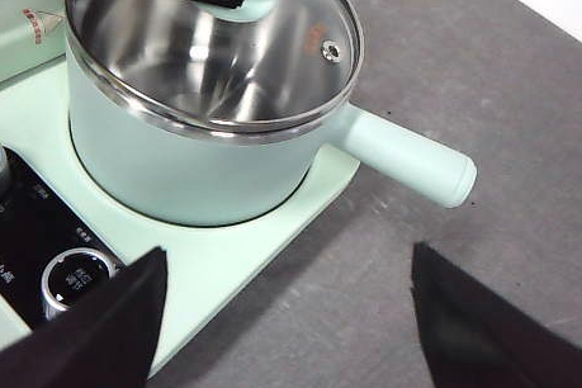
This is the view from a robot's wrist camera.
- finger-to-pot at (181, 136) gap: 5.7 in
